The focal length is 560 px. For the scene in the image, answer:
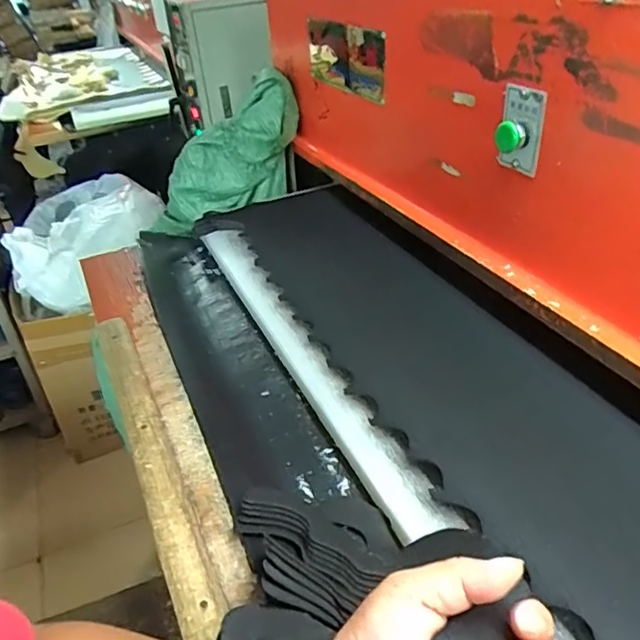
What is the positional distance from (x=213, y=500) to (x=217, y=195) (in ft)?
2.413

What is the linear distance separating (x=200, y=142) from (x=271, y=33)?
55.1 centimetres

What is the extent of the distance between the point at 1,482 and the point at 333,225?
1.445 metres

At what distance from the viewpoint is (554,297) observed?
65.1 centimetres

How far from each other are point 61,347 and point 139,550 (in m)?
0.660

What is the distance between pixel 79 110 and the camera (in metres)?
1.693

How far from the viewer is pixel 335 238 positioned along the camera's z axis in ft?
3.501

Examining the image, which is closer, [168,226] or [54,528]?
[168,226]

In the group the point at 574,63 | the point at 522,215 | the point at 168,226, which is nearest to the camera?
the point at 574,63

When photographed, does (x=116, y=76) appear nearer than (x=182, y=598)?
No

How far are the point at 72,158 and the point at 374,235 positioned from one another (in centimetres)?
186.5

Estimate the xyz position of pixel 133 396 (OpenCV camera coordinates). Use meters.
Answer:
(-0.220, 0.090, 0.662)

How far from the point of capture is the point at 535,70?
0.584 m

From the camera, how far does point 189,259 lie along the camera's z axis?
3.321 feet

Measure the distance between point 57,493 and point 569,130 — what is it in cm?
181.2

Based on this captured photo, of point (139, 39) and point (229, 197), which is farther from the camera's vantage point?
point (139, 39)

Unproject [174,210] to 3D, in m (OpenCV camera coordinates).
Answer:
(-0.313, -0.236, 1.204)

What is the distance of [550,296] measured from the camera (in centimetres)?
65.7

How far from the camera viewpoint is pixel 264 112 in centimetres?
107.9

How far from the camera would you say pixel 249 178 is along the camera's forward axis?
1.153m

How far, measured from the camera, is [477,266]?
73.0 cm

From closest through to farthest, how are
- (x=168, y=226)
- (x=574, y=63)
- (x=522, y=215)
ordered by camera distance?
1. (x=574, y=63)
2. (x=522, y=215)
3. (x=168, y=226)

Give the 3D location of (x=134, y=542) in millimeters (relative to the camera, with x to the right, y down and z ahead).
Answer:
(-569, 683, 1715)
